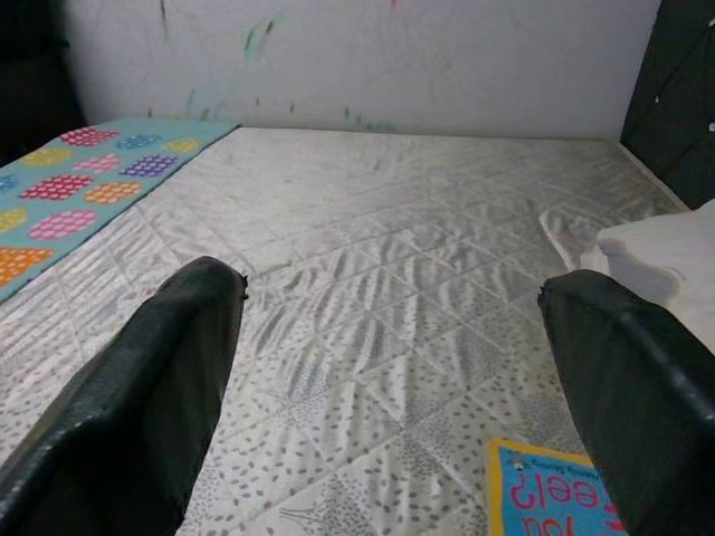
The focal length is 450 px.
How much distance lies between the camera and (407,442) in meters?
0.52

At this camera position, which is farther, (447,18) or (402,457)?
(447,18)

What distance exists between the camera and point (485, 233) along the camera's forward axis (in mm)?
927

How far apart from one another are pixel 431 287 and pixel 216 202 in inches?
22.48

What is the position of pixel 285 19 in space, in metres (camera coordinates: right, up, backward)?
(-0.219, 0.752, -1.404)

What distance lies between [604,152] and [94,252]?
131.7 centimetres

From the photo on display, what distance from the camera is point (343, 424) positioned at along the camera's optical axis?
538 millimetres

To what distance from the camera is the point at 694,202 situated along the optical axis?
980 mm

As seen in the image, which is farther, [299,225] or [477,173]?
[477,173]

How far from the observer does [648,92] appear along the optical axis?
1.22m

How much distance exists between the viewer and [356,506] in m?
0.46

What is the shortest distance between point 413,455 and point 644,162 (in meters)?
1.10

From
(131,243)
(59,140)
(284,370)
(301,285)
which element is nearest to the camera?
(284,370)

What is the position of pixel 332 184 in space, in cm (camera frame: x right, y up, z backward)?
(-6.1, 19.8, -114.4)

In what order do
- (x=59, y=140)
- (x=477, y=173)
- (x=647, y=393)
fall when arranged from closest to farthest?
(x=647, y=393) < (x=477, y=173) < (x=59, y=140)

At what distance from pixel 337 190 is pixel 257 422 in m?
0.68

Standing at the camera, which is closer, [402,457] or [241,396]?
[402,457]

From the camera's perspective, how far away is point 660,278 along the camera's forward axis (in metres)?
0.58

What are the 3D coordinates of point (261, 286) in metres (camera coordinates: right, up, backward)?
(-0.161, -0.038, -0.777)

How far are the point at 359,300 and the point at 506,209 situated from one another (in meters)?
0.47

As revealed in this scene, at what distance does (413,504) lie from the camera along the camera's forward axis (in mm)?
458

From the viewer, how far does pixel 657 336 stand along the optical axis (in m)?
0.07

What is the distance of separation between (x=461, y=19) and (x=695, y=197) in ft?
2.55
